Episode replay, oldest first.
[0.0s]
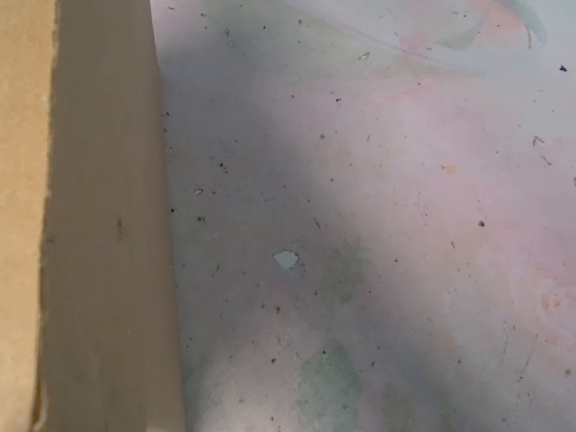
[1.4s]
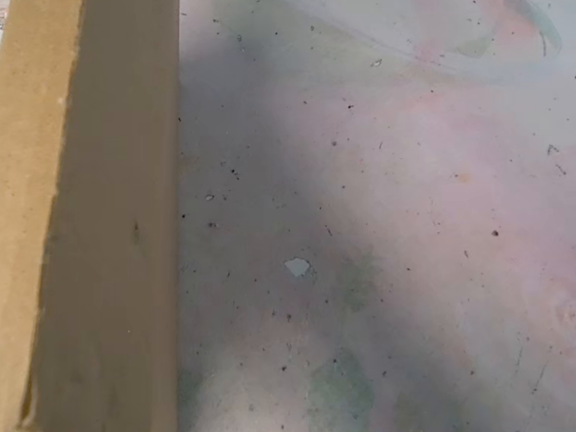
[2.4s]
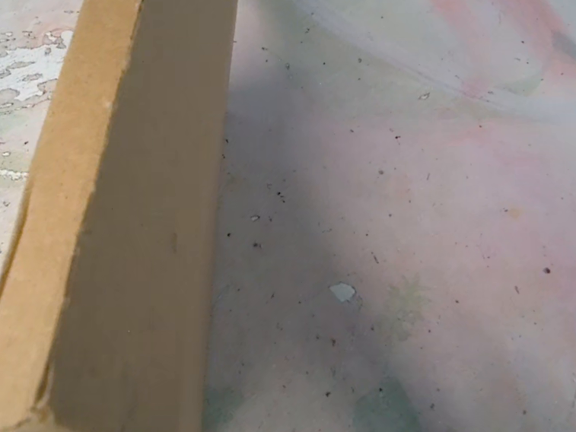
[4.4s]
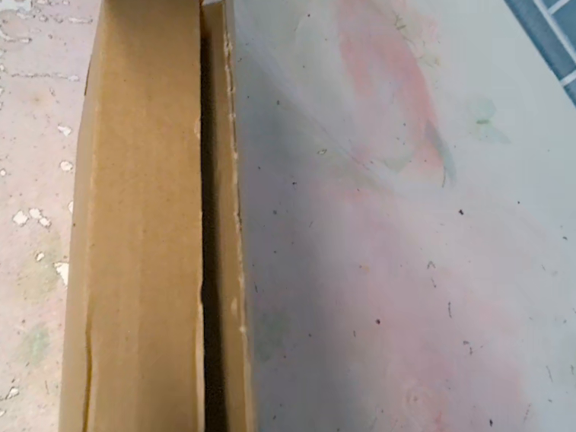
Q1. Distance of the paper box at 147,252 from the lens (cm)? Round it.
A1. 16

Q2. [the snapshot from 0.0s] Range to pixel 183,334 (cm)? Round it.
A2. 26

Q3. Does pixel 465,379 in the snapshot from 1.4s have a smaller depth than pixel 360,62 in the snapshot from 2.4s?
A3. Yes.

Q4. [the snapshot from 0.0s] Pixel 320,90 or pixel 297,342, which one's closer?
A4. pixel 297,342

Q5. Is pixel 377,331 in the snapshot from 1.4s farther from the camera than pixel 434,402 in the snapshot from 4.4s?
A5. No.

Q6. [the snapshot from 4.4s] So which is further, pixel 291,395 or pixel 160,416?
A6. pixel 291,395

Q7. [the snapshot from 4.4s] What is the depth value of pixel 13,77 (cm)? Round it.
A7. 30

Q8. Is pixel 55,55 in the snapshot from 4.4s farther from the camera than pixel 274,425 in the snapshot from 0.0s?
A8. Yes.

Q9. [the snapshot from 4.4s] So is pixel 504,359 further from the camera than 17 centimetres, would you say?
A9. Yes.

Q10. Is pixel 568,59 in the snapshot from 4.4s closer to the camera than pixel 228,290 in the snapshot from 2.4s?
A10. No.

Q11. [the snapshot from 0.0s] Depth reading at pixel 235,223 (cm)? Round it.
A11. 28

